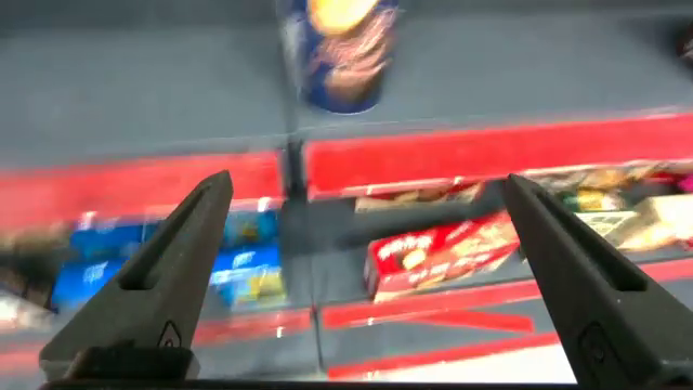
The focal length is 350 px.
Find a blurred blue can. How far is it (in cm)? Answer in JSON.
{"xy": [341, 54], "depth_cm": 21.0}
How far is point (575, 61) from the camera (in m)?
0.287
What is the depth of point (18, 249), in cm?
56.8
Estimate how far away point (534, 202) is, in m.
0.106
